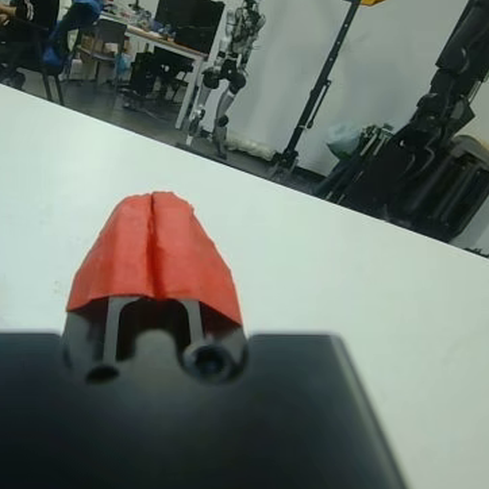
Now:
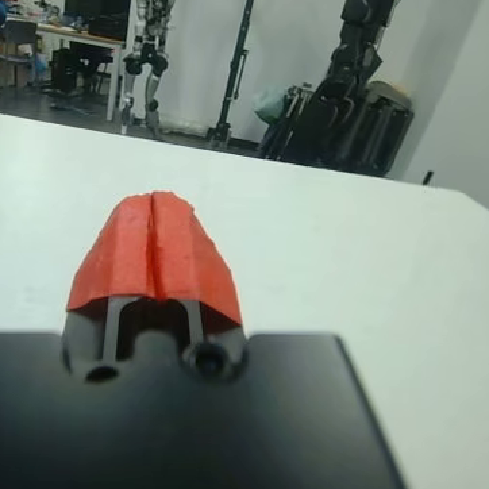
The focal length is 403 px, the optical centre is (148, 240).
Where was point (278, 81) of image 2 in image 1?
[358, 118]
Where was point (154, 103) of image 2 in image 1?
[224, 119]
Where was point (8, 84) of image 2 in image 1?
[89, 78]
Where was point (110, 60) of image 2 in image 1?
[189, 69]
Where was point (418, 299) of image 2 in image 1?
[442, 375]
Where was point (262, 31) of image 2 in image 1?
[350, 64]
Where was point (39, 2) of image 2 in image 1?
[133, 4]
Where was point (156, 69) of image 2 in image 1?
[233, 86]
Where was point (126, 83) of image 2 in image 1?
[201, 94]
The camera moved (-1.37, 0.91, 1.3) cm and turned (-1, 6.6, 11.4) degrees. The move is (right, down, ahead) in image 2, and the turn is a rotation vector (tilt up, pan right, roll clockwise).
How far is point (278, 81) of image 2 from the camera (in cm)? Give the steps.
Match in image 1: (358, 118)
Lens distortion: small
Without the rotation = (358, 118) rotated by (1, -6.6, -11.4) degrees = (276, 83)
Shift in x = 276 − 278 = -2 px, too small to triangulate
Depth by eye ≈ 319.5 cm
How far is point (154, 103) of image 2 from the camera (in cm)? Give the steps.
Match in image 1: (224, 119)
Lens distortion: small
Without the rotation = (224, 119) rotated by (1, -6.6, -11.4) degrees = (152, 105)
Shift in x = 152 − 154 = -2 px, too small to triangulate
Depth by eye ≈ 326.1 cm
